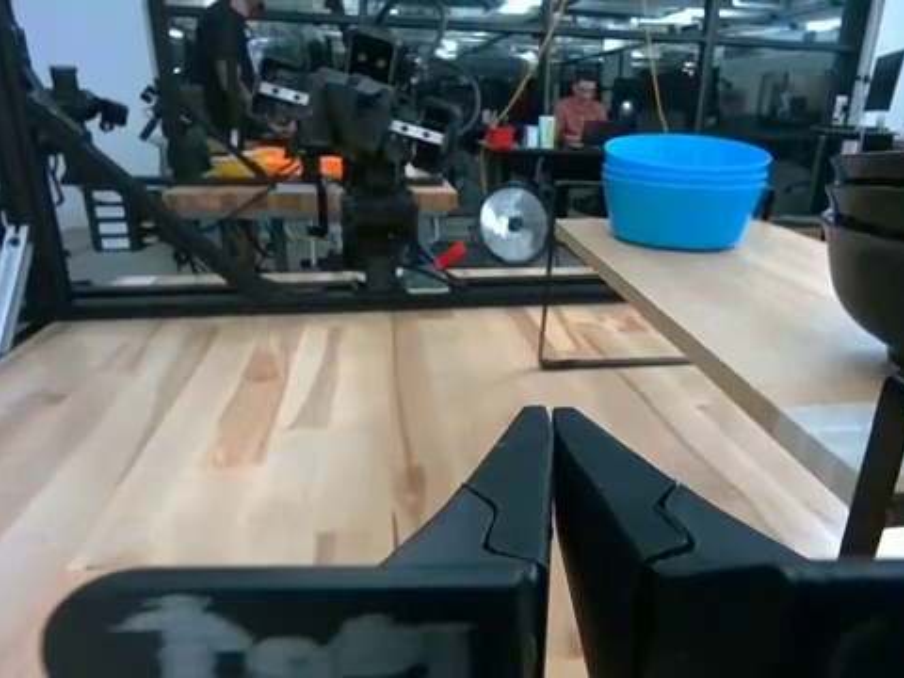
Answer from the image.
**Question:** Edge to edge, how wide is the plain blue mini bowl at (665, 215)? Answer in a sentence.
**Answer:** I'd say 1.6 inches.

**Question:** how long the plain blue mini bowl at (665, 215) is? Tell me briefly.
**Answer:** Around 3.8 inches long.

